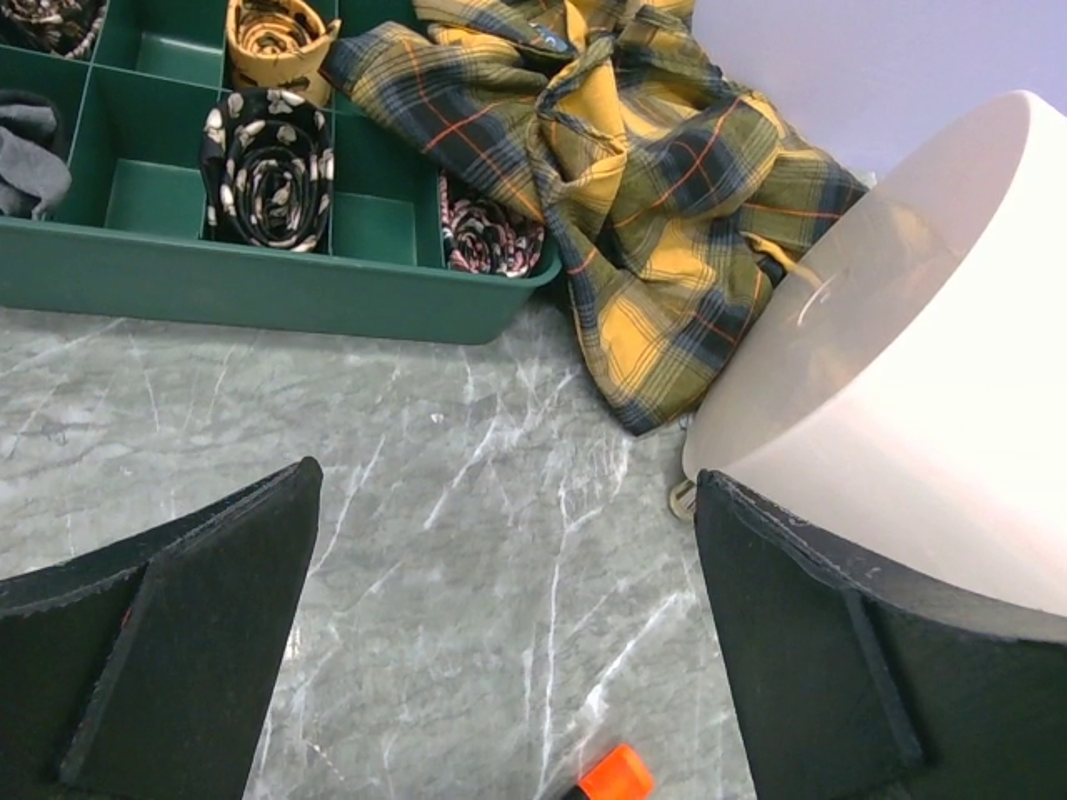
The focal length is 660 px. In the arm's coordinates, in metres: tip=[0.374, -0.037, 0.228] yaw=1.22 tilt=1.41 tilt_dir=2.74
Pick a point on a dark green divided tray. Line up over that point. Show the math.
Dark green divided tray: at (120, 250)
Where the gripper would land: (375, 636)
Gap right in the image ≈ -0.143 m
Gap up in the image ≈ 0.139 m
Image right, in the arm's axes = (cos(yaw), sin(yaw)) = (cos(1.22), sin(1.22)) = (0.344, 0.939)
Image up, in the arm's axes = (-sin(yaw), cos(yaw)) = (-0.939, 0.344)
Move = gap right * image right + gap up * image up = -0.143 * (0.344, 0.939) + 0.139 * (-0.939, 0.344) = (-0.180, -0.086) m
Target = tip + move = (0.374, -0.037) + (-0.180, -0.086) = (0.194, -0.123) m
Length of the move = sqrt((-0.180)^2 + (-0.086)^2) = 0.199 m
Lined up before the move (within 0.02 m)? 0.199 >= 0.02, so no
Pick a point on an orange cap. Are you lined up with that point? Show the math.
Orange cap: at (621, 775)
Where the gripper would land: (375, 636)
Gap right in the image ≈ 0.127 m
Gap up in the image ≈ -0.059 m
Image right, in the arm's axes = (cos(yaw), sin(yaw)) = (cos(1.22), sin(1.22)) = (0.344, 0.939)
Image up, in the arm's axes = (-sin(yaw), cos(yaw)) = (-0.939, 0.344)
Move = gap right * image right + gap up * image up = 0.127 * (0.344, 0.939) + (-0.059) * (-0.939, 0.344) = (0.099, 0.099) m
Target = tip + move = (0.374, -0.037) + (0.099, 0.099) = (0.473, 0.062) m
Length of the move = sqrt(0.099^2 + 0.099^2) = 0.140 m
Lined up (within 0.02 m)? 0.140 >= 0.02, so no
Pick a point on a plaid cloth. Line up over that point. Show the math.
Plaid cloth: at (587, 112)
Where the gripper would land: (375, 636)
Gap right in the image ≈ 0.062 m
Gap up in the image ≈ 0.263 m
Image right, in the arm's axes = (cos(yaw), sin(yaw)) = (cos(1.22), sin(1.22)) = (0.344, 0.939)
Image up, in the arm's axes = (-sin(yaw), cos(yaw)) = (-0.939, 0.344)
Move = gap right * image right + gap up * image up = 0.062 * (0.344, 0.939) + 0.263 * (-0.939, 0.344) = (-0.226, 0.149) m
Target = tip + move = (0.374, -0.037) + (-0.226, 0.149) = (0.148, 0.112) m
Length of the move = sqrt((-0.226)^2 + 0.149^2) = 0.271 m
Lined up before the move (within 0.02 m)? 0.271 >= 0.02, so no
